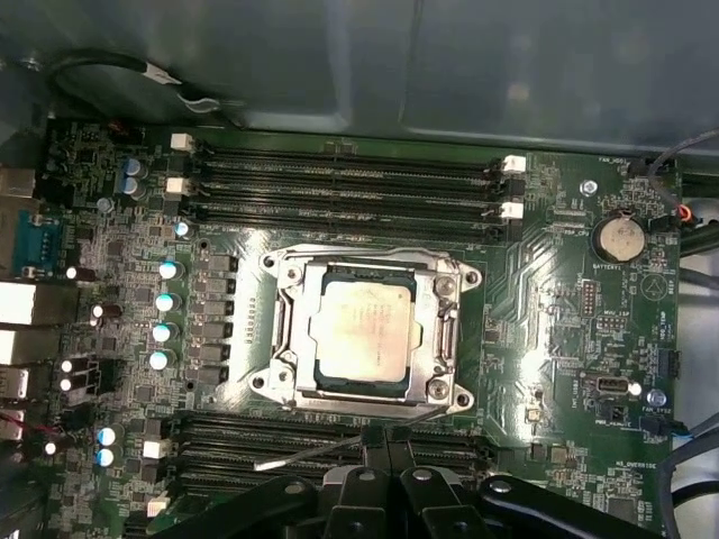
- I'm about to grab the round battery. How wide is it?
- about 2.3 cm
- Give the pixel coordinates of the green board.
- [539, 281]
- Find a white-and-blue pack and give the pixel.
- white-and-blue pack not found
